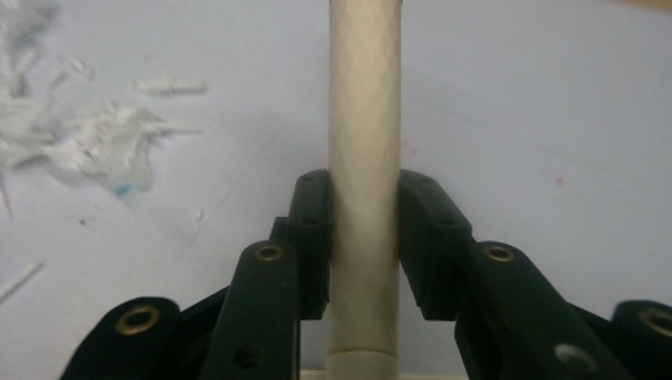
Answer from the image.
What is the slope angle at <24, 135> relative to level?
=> 2°
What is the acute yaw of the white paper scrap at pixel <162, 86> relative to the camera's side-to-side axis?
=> 0°
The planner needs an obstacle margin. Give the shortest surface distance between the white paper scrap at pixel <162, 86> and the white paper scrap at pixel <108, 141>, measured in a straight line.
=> 1.1 centimeters
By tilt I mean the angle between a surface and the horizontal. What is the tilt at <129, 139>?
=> 0°
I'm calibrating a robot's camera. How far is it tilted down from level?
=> 61°
